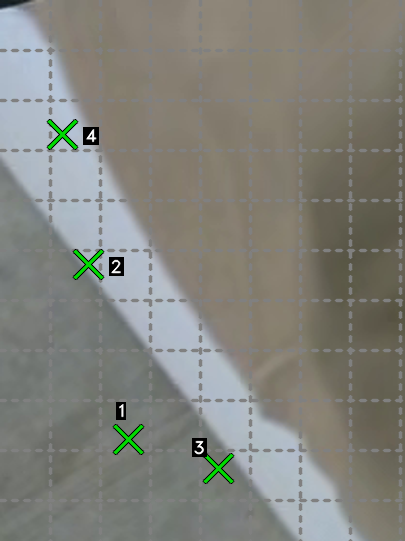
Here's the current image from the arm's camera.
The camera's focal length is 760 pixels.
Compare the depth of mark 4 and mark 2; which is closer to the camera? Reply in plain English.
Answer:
Of mark 4 and mark 2, nearest the camera position is mark 4.
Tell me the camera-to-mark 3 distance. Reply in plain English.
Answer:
From where the picture was taken, mark 3 is about 55.9 cm away.
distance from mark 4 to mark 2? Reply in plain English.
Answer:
The direct distance between mark 4 and mark 2 works out to 15.7 cm.
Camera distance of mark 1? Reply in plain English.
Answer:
The estimated depth of mark 1 from the camera is 57.1 cm.
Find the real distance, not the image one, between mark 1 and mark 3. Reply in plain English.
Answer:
Measured point to point, mark 1 and mark 3 are 7.1 cm apart.
